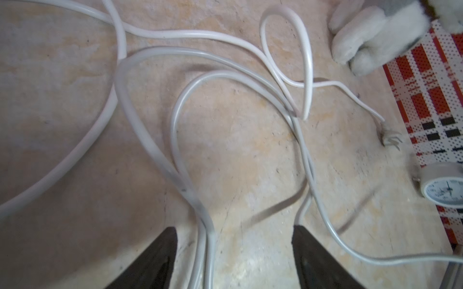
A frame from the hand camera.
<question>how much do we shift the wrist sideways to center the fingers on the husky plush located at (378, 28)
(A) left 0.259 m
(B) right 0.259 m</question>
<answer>B</answer>
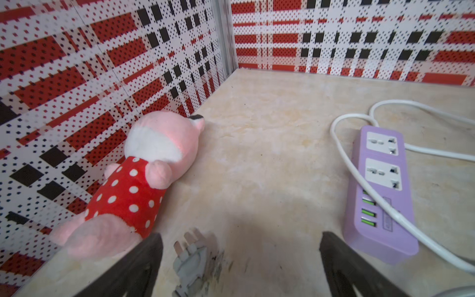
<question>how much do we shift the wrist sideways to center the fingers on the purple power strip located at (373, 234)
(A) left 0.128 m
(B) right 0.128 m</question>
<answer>B</answer>
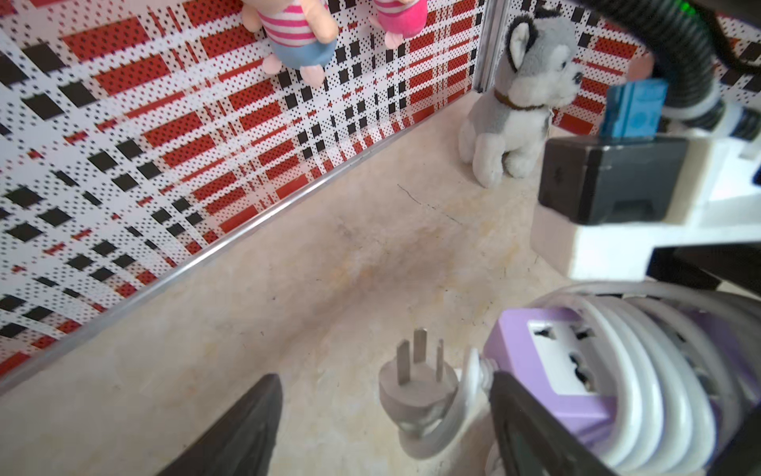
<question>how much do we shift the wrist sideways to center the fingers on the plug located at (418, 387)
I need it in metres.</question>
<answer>right 0.014 m</answer>
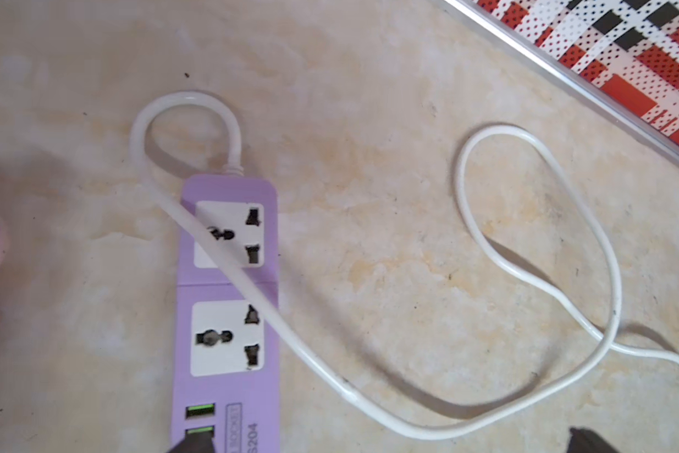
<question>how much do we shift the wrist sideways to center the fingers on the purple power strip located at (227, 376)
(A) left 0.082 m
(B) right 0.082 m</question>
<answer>A</answer>
